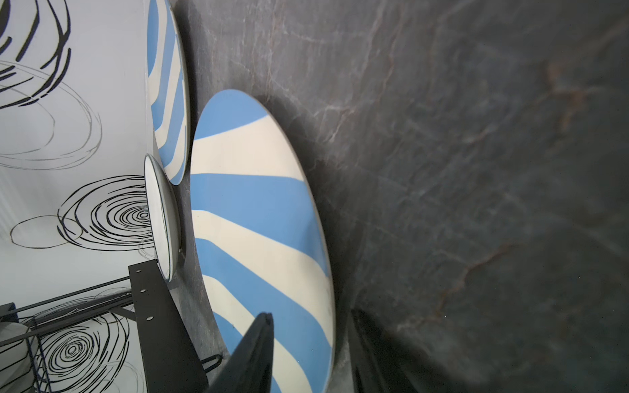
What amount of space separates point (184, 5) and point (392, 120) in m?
0.24

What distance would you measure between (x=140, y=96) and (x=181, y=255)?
0.974 ft

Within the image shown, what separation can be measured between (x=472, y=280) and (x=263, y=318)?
72 mm

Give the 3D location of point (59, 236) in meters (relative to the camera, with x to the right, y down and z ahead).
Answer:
(-0.645, 0.093, 0.563)

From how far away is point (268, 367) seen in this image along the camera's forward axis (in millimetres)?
86

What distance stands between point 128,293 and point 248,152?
41.85 inches

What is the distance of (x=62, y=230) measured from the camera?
55.7cm

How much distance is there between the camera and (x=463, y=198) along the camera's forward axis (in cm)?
6.4

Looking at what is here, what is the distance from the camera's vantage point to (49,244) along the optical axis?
1.852ft

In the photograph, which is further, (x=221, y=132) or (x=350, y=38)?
(x=221, y=132)

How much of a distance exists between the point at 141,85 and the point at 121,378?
0.88 meters

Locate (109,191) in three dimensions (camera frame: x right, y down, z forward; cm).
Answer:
(-49.9, -1.2, 54.4)

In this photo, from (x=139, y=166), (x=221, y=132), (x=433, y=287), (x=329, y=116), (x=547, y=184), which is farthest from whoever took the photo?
(x=139, y=166)

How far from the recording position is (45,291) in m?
0.66

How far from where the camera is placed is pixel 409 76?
0.228 ft

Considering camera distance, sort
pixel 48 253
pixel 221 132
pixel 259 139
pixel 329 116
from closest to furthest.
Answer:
1. pixel 329 116
2. pixel 259 139
3. pixel 221 132
4. pixel 48 253

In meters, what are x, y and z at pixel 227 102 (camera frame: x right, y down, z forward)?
(-0.056, -0.056, 0.143)

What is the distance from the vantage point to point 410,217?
2.98 inches

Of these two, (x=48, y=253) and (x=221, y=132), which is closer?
(x=221, y=132)

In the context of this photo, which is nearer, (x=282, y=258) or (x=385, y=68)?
(x=385, y=68)

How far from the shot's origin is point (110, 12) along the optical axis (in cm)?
33.0

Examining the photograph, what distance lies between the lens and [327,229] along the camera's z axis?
0.11 metres

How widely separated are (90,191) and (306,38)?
2.197ft
